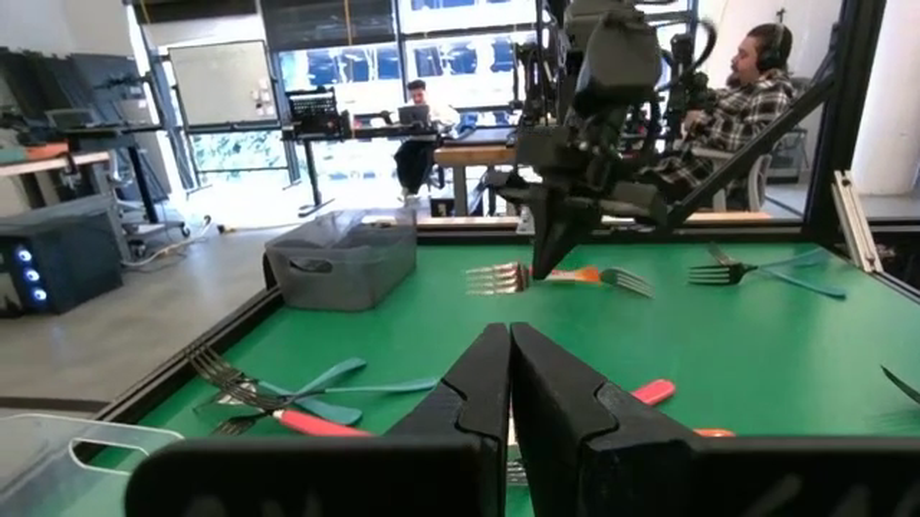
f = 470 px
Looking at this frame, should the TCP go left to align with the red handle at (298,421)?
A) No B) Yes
B)
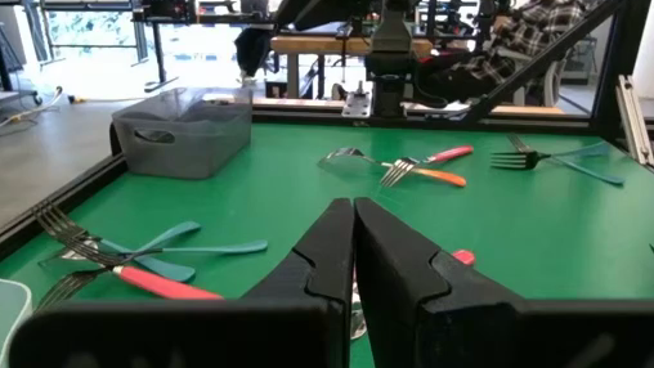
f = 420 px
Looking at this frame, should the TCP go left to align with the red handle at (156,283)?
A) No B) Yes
B)
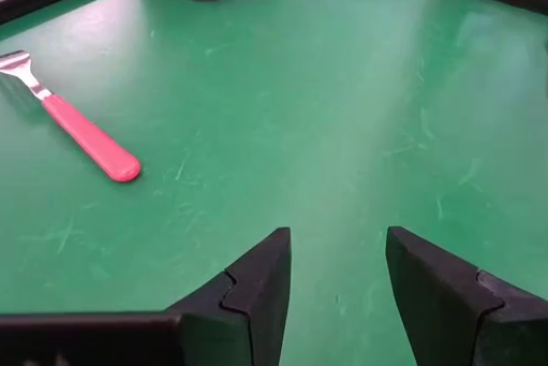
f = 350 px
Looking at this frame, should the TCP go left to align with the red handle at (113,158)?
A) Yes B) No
A)
